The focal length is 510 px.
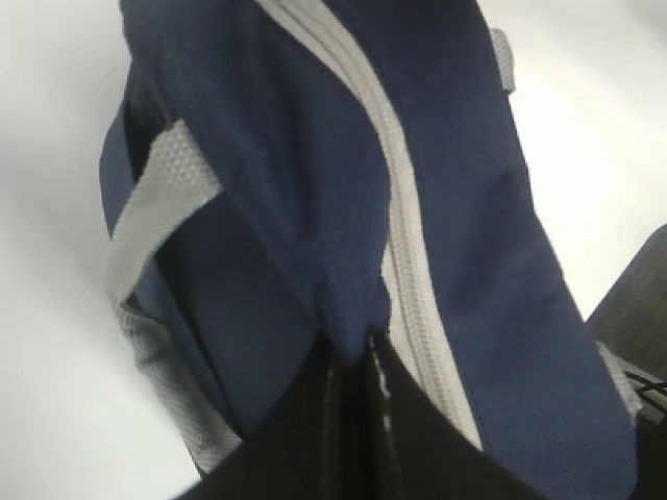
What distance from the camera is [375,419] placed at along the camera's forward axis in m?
0.08

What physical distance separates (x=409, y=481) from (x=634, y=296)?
1488 millimetres

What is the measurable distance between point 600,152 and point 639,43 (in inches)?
4.21

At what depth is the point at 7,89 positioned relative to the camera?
348 millimetres

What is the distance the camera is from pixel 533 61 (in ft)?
1.39

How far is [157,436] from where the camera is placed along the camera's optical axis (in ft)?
1.15

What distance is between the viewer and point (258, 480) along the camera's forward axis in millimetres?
64

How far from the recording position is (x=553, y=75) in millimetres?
427

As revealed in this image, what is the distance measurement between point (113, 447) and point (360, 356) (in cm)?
30.9

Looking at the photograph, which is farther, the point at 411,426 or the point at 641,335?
the point at 641,335

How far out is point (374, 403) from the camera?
0.281 ft

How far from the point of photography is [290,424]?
0.258ft

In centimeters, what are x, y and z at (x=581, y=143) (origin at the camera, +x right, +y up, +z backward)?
(20.5, 7.4, -42.8)

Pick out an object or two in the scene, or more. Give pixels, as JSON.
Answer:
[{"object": "zipper", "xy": [401, 207]}]

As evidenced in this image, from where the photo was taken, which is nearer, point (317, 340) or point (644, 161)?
point (317, 340)

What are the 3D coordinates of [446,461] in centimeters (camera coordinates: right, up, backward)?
(1.5, -3.0, -6.8)

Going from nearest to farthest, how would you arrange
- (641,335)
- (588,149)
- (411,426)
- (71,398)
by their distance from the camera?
(411,426), (71,398), (588,149), (641,335)

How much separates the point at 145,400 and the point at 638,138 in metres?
0.44
